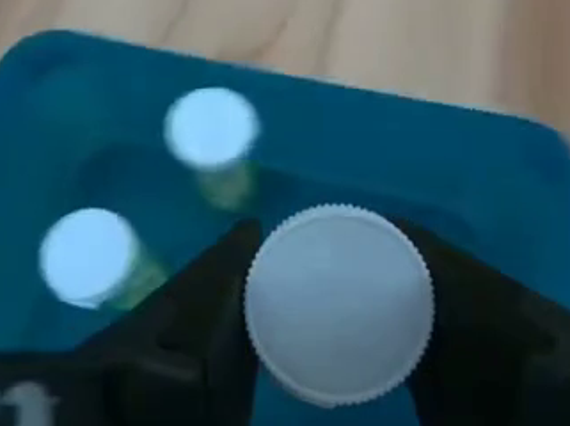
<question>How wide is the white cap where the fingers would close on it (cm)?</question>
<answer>My estimate is 2.6 cm.</answer>
